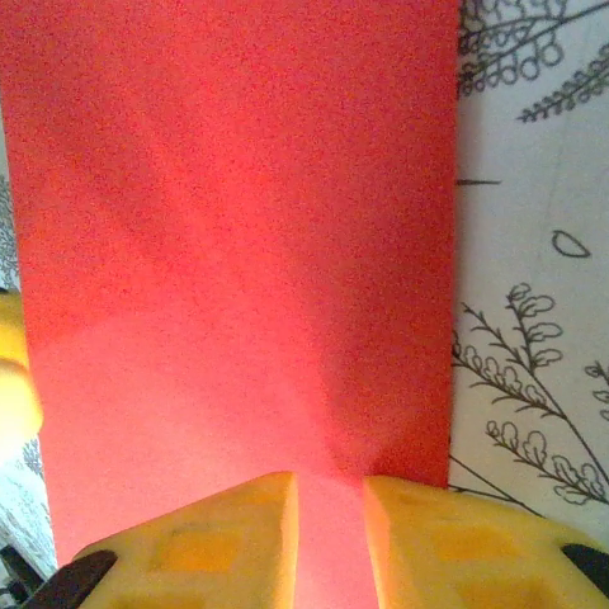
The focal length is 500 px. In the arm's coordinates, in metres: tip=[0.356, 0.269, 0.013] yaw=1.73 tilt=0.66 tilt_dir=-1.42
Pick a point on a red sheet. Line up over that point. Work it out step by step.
Red sheet: pixel (234, 178)
Going straight down, the gripper lands at: (340, 490)
Offset right in the picture ≈ -0.019 m
Offset up in the picture ≈ 0.056 m
Picture right, in the arm's axes = (cos(yaw), sin(yaw)) = (cos(1.73), sin(1.73)) = (-0.159, 0.987)
Picture up, in the arm's axes = (-sin(yaw), cos(yaw)) = (-0.987, -0.159)
Move = offset right × picture right + offset up × picture up = -0.019 × (-0.159, 0.987) + 0.056 × (-0.987, -0.159) = (-0.052, -0.028) m
Goal = tip + move = (0.356, 0.269) + (-0.052, -0.028) = (0.304, 0.241) m
Length of the move = √((-0.052)² + (-0.028)²) = 0.059 m
Lined up before the move (within 0.02 m)? 0.059 ≥ 0.02, so no
